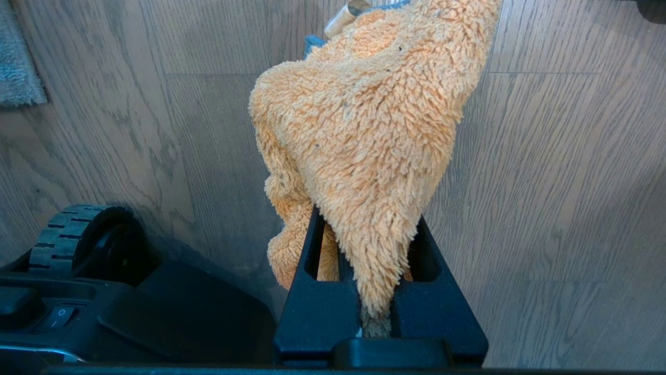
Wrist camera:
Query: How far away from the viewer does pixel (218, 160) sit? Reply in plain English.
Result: Relative to the camera, pixel (218, 160) sits at a depth of 0.451 m.
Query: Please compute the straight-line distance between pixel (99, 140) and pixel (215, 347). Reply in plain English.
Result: The Euclidean distance from pixel (99, 140) to pixel (215, 347) measures 0.312 m.
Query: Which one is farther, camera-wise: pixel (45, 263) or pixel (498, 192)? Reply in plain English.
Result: As for pixel (45, 263) and pixel (498, 192), the farther away is pixel (498, 192).
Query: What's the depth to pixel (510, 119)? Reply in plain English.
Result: Seen from the camera, pixel (510, 119) lies at a depth of 0.411 m.
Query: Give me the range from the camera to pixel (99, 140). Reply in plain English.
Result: Along the camera's viewing axis, pixel (99, 140) is 0.444 m out.
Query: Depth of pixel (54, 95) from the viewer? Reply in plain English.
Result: From the lens, pixel (54, 95) is about 0.419 m away.
